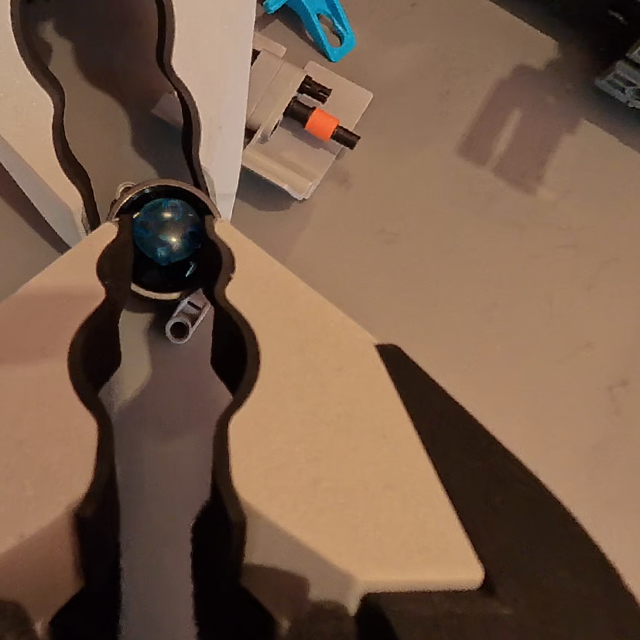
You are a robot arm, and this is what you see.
Query: Figure out whether pixel [2, 266] or pixel [60, 354] is nearer the camera.
Result: pixel [60, 354]
Query: Find the distance between pixel [614, 575] and the camera. (in millimetres)
Result: The camera is 76 mm from pixel [614, 575].
Query: I'd like the distance from the camera to pixel [589, 628]. (in millimetres)
Result: Estimated at 70 mm.
